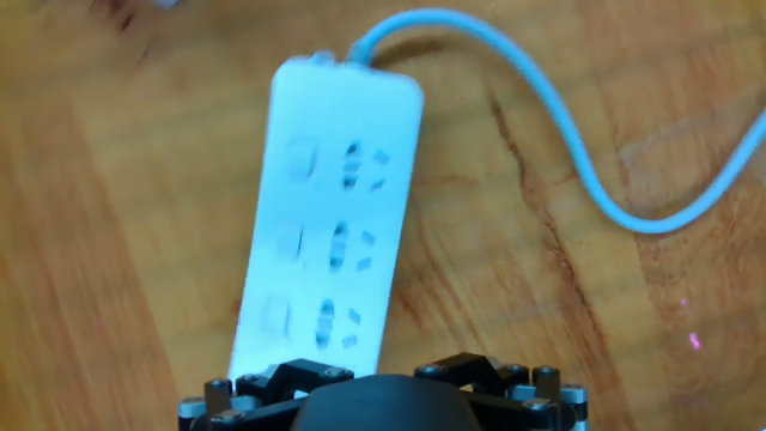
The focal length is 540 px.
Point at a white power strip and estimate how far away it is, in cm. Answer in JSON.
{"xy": [347, 107], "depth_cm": 26.7}
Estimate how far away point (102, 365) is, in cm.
30.4
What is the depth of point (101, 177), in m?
0.29
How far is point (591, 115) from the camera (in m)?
0.30
